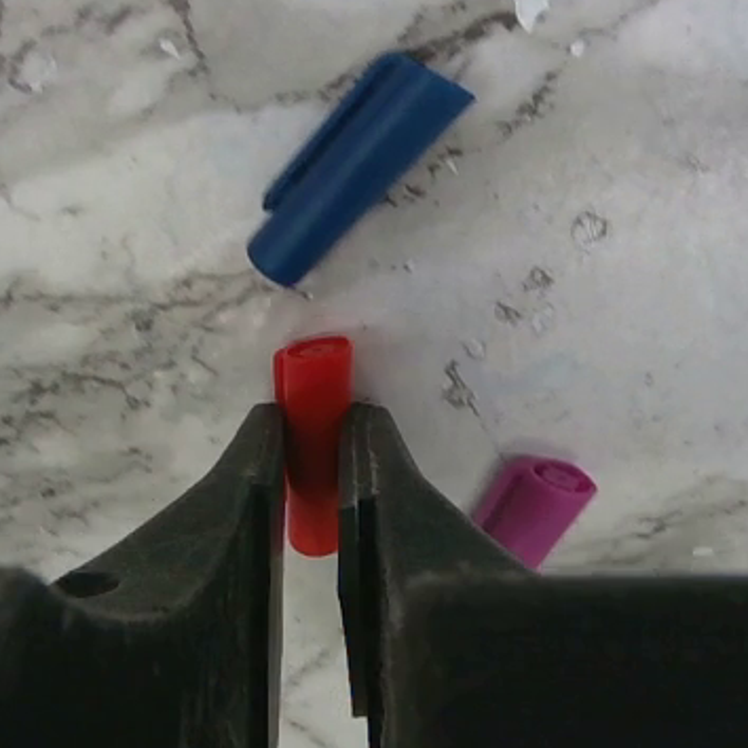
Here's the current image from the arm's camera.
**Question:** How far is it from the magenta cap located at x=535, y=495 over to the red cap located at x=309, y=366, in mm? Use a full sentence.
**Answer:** The Euclidean distance from the magenta cap located at x=535, y=495 to the red cap located at x=309, y=366 measures 45mm.

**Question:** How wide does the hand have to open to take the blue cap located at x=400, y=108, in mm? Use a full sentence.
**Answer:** The blue cap located at x=400, y=108 has a width of 14mm.

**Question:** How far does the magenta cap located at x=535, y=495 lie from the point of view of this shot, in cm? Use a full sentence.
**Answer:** The range from the camera to the magenta cap located at x=535, y=495 is 14.4cm.

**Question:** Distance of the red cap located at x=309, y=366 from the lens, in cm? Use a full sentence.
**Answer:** From where the picture was taken, the red cap located at x=309, y=366 is about 13.9cm away.

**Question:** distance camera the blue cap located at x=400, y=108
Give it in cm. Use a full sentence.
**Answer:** The z-distance from the camera to the blue cap located at x=400, y=108 is 11.9cm.

